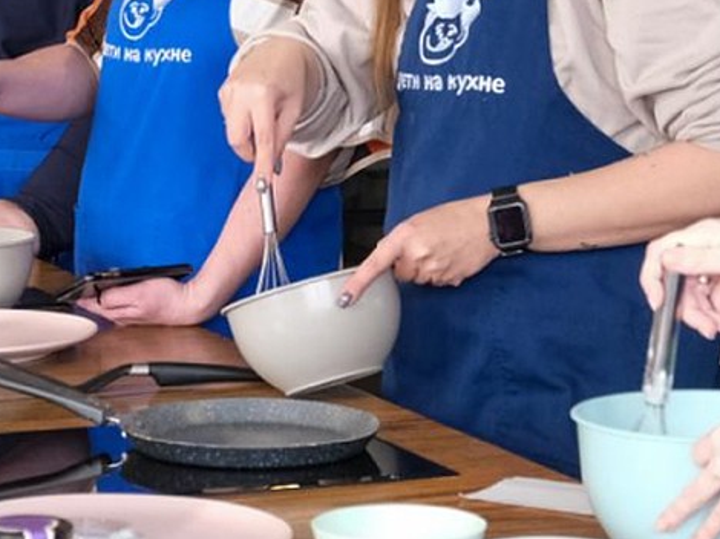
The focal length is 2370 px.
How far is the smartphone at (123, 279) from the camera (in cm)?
284.2
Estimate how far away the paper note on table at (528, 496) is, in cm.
192.0
